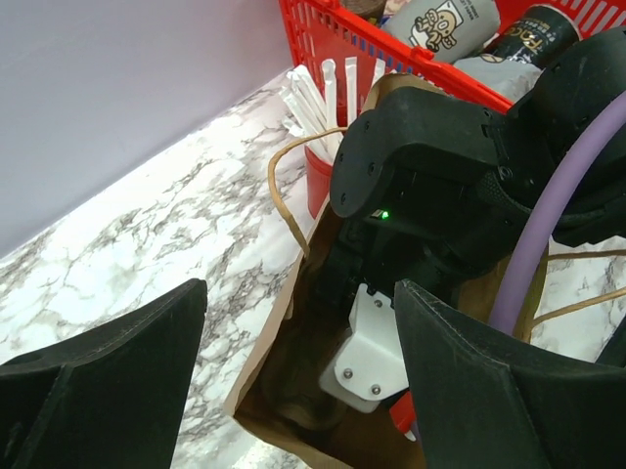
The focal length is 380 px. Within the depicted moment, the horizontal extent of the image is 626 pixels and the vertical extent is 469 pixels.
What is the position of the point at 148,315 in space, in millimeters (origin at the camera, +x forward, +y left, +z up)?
(104, 46, -21)

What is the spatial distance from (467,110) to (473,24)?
0.366m

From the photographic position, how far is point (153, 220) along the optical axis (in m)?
0.609

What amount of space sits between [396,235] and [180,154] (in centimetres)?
52.2

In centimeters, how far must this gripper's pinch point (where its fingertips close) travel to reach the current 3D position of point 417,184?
7.6

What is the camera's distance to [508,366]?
0.065 m

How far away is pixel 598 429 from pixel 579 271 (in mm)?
618

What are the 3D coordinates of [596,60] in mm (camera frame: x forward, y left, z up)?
(166, -123, 79)

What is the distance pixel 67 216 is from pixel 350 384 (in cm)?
59.1

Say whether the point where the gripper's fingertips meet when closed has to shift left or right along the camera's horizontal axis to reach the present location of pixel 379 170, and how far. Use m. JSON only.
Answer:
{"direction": "right", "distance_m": 0.035}

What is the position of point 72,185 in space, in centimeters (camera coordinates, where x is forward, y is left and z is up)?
(60.0, 38.4, 8.6)

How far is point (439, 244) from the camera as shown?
23.1cm

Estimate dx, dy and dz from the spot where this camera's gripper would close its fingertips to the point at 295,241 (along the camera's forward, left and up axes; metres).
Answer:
(0.438, 0.024, 0.015)

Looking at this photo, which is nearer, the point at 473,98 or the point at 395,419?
the point at 395,419

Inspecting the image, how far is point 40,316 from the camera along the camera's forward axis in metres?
0.537

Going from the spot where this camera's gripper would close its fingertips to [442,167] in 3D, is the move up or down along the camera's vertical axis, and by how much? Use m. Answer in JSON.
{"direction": "up", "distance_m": 0.051}

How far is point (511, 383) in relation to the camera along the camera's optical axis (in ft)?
0.200

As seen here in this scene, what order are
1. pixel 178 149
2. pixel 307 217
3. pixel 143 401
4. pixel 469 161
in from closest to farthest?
pixel 143 401 → pixel 469 161 → pixel 307 217 → pixel 178 149

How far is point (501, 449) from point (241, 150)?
0.657 metres

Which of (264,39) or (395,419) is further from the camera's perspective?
(264,39)

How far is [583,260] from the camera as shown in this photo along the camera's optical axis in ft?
1.844

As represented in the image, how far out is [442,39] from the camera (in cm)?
47.6

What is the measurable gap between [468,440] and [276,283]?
0.485m

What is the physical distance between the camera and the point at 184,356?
0.124 meters

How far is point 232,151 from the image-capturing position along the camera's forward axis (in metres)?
0.673

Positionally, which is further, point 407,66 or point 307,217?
point 307,217

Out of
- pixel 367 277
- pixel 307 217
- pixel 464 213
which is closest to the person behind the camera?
pixel 464 213
